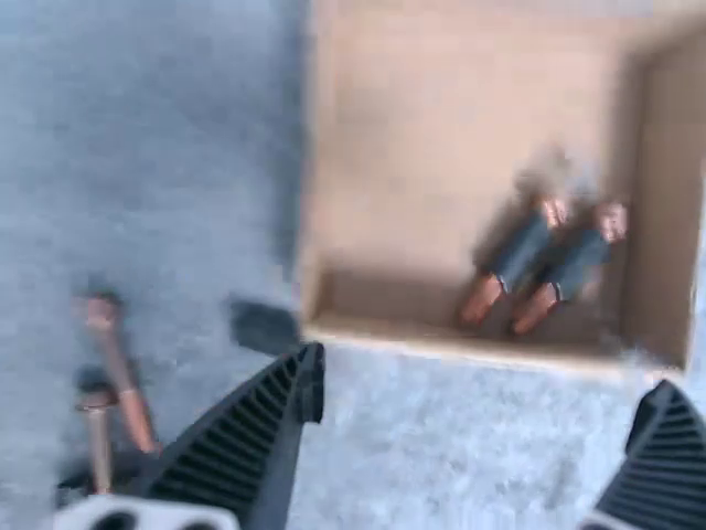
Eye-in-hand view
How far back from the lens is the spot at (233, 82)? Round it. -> I'd say 25 centimetres.
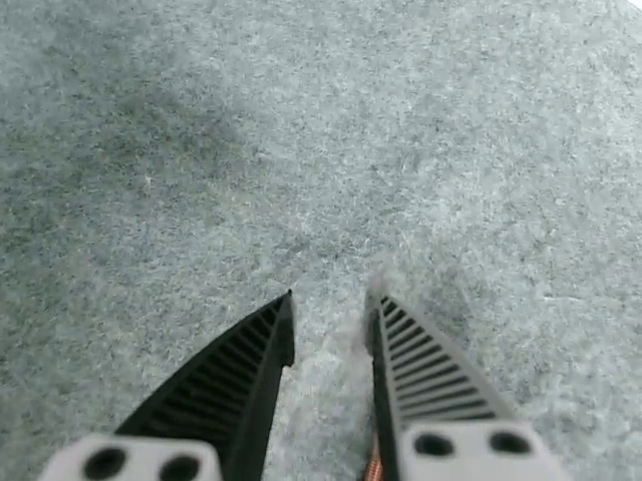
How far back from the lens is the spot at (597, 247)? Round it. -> I'd say 28 centimetres.
